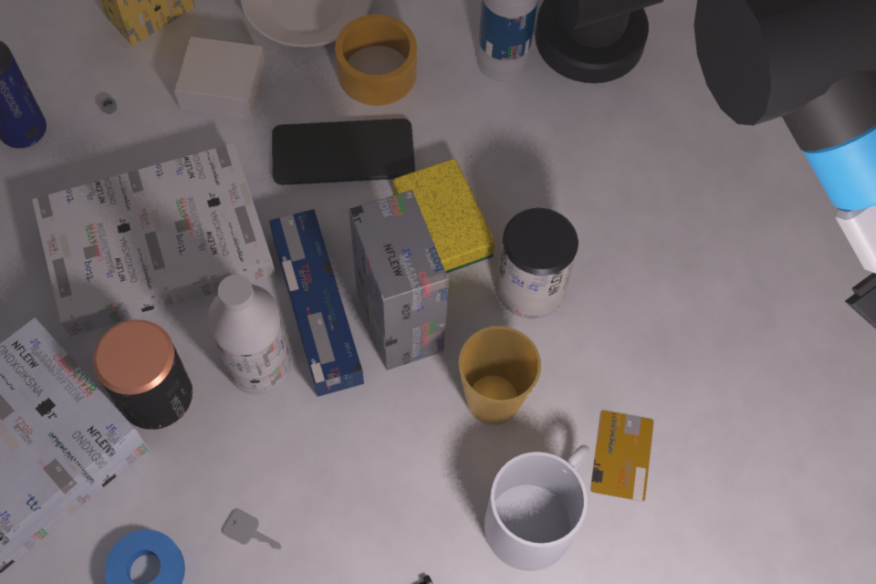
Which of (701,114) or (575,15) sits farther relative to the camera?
(701,114)

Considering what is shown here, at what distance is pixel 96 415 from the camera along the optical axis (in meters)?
1.09

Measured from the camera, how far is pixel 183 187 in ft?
4.02

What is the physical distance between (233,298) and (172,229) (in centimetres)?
22.5

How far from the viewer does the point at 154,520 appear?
110.9 cm

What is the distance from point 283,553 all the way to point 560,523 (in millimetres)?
266

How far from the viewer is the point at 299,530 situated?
43.60 inches

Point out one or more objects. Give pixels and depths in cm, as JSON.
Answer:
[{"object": "box", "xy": [317, 303], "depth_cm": 116.8}]

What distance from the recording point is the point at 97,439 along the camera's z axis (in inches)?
42.35

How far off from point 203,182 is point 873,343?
2.367 ft

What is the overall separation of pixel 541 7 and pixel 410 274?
18.07 inches

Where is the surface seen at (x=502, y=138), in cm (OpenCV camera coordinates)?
(7.2, -17.3, 130.1)

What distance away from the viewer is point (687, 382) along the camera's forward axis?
1181 millimetres

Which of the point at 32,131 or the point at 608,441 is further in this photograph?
the point at 32,131

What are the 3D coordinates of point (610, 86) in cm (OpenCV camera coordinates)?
(19.9, -23.7, 133.4)

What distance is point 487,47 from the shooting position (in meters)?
1.29

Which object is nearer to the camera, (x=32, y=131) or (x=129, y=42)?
(x=32, y=131)

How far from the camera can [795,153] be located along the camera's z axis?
4.266ft
